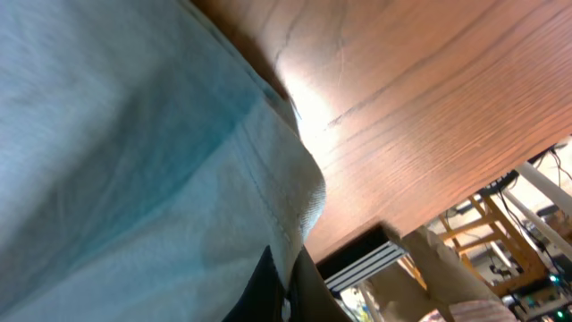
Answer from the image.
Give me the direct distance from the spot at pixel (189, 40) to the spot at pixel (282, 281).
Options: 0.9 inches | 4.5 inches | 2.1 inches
4.5 inches
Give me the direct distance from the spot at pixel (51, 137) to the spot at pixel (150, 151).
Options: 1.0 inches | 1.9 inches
1.9 inches
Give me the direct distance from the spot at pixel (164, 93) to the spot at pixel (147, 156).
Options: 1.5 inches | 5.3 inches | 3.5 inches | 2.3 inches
1.5 inches
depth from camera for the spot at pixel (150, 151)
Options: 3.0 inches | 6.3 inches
6.3 inches
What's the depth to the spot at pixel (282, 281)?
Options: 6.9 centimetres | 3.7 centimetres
6.9 centimetres
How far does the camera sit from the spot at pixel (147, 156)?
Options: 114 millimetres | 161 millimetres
161 millimetres
